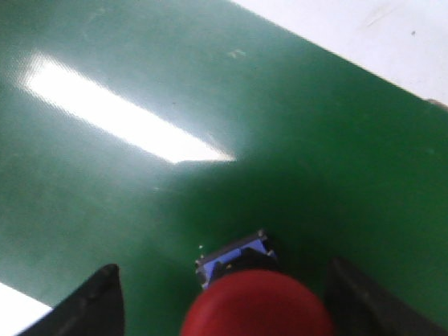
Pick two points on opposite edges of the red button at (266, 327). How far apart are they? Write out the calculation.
True size ~ 3.5 cm
Opposite edges: (182, 327), (332, 327)
Size in pixels = 332 - 182 = 150 px
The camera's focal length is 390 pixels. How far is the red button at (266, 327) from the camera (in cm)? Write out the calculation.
Depth = focal length * true size / size in pixels = 390 * 3.5 / 150 = 9.1 cm
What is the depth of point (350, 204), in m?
0.167
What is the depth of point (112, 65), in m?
0.166
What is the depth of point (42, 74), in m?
0.166
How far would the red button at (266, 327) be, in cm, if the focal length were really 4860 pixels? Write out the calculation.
Depth = focal length * true size / size in pixels = 4860 * 3.5 / 150 = 113.4 cm
